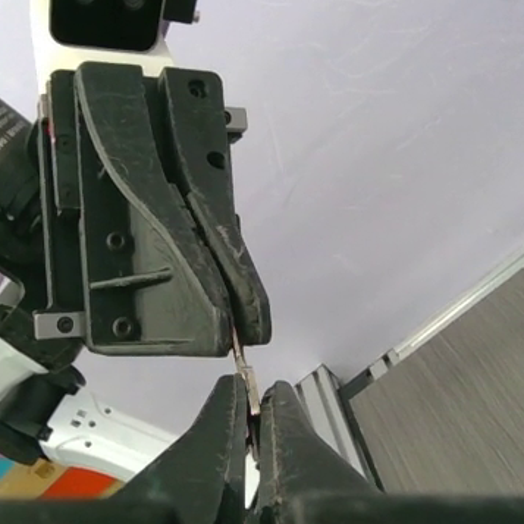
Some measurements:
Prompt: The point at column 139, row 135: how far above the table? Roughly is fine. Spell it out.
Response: forty-five centimetres

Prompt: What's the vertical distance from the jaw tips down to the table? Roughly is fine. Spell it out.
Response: forty centimetres

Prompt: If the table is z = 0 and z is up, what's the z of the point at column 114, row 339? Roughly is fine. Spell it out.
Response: forty-one centimetres

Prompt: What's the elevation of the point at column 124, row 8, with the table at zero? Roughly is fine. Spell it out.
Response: forty-eight centimetres

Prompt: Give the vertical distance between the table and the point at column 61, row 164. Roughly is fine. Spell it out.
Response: forty-six centimetres

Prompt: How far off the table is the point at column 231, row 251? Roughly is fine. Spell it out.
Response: forty-one centimetres

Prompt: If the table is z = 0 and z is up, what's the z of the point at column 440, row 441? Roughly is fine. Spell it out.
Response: zero centimetres

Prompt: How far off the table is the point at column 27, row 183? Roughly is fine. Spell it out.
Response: forty-six centimetres

